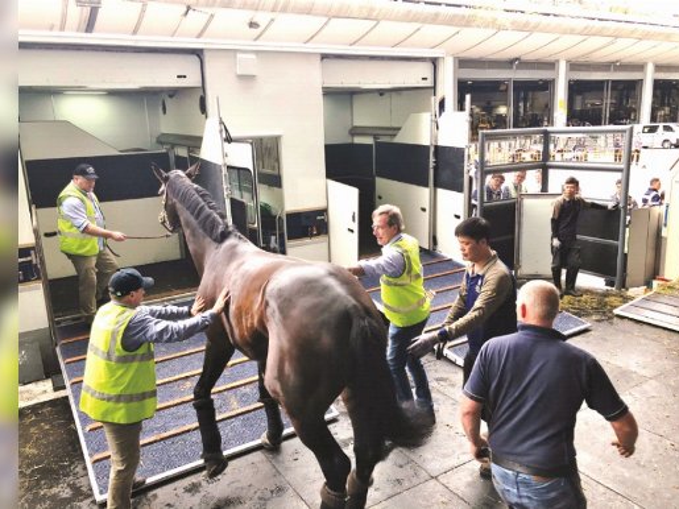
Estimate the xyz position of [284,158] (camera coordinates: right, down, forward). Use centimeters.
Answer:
(-71, -123, 707)

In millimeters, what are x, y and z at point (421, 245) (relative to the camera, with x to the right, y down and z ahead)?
(1223, -128, 8128)

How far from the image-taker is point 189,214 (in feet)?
13.4

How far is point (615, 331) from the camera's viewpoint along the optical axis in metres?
5.83

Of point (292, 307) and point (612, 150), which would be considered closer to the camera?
point (292, 307)

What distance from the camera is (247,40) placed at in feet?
20.9

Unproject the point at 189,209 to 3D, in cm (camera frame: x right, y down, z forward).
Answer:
(-110, -33, 407)

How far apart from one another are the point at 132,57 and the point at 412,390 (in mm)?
4605

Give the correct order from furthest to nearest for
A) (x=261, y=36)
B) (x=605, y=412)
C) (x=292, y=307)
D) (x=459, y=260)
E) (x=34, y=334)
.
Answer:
1. (x=459, y=260)
2. (x=261, y=36)
3. (x=34, y=334)
4. (x=292, y=307)
5. (x=605, y=412)

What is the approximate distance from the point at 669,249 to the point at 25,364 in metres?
7.44

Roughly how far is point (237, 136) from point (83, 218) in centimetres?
216

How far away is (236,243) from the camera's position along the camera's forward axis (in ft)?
12.5

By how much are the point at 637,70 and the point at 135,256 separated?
1274 cm

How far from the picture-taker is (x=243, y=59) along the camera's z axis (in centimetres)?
648

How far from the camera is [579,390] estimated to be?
2.21 metres

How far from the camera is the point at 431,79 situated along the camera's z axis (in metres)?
8.08

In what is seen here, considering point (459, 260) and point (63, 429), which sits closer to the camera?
point (63, 429)

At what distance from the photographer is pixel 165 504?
341 cm

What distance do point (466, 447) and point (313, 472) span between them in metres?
1.11

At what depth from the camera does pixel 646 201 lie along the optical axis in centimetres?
718

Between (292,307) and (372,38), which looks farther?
(372,38)

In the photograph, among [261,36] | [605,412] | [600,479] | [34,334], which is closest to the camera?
[605,412]

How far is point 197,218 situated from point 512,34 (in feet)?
21.2
